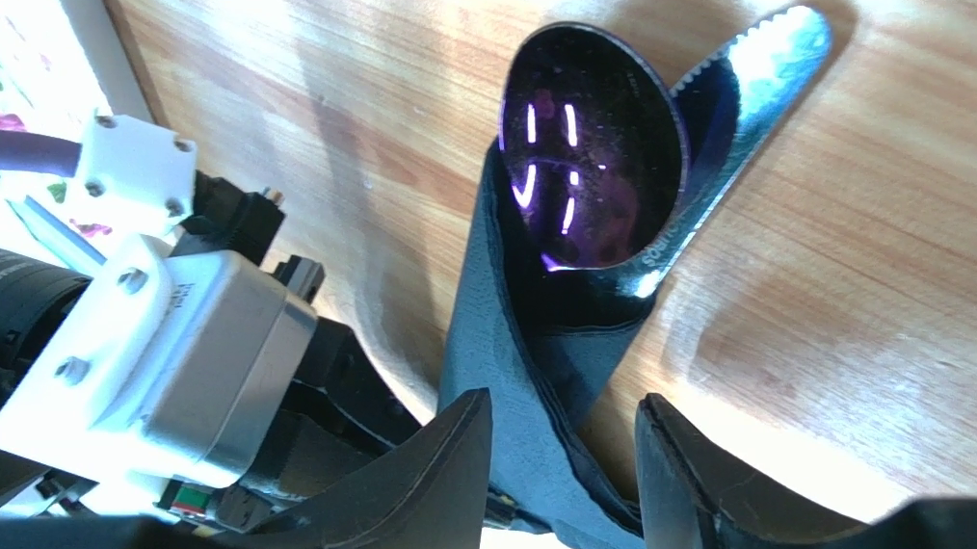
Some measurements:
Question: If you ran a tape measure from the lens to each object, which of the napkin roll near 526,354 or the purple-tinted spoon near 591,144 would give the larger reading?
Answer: The napkin roll.

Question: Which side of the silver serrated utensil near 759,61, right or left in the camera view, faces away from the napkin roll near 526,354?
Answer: Right.

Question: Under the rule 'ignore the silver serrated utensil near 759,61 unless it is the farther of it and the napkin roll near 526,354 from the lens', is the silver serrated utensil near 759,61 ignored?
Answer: Yes.

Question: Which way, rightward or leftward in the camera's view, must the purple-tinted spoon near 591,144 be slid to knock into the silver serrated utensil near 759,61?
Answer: Rightward.

